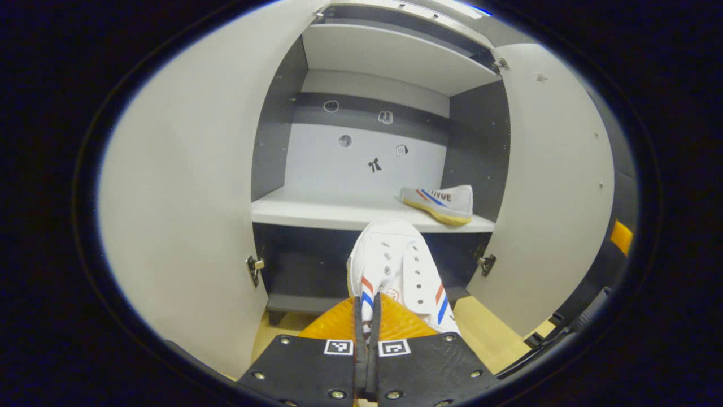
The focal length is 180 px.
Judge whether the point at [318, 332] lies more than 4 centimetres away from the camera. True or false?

true

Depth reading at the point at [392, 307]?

~10.1 centimetres

